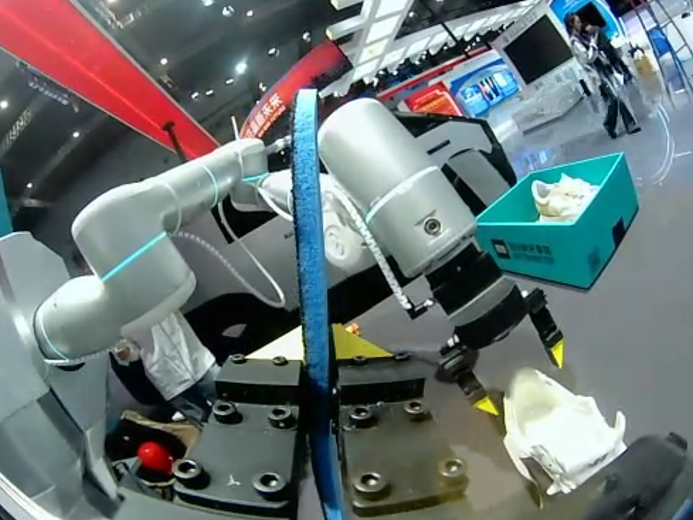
What distance is the spot at (471, 97) from the camera at (metres)? Round it. Number only.
6.2
Let me know how far beyond the spot at (530, 421) the spot at (430, 19) sits along the viewing direction. (in metres) Round it. Number only.
5.6
Could you tell me how far apart the spot at (492, 430) and the spot at (114, 126) really are (metres)? Round it. Number only.
7.1
What's the camera depth reading for the spot at (391, 70) (metres)? Round it. Number only.
6.5
Please tell me whether the spot at (492, 430) or the spot at (155, 121) is farther from the camera.
spot at (155, 121)
What's the depth to the spot at (114, 126) (metres)? Round it. Number only.
4.4
